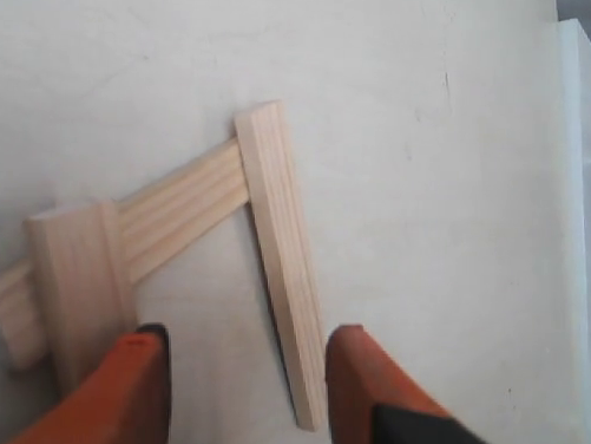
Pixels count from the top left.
Need the farther of the side stick seen at (284, 261) and the cross stick seen at (181, 208) from the camera.
The side stick
Length of the side stick seen at (284, 261) (longest side) in m?
0.108 m
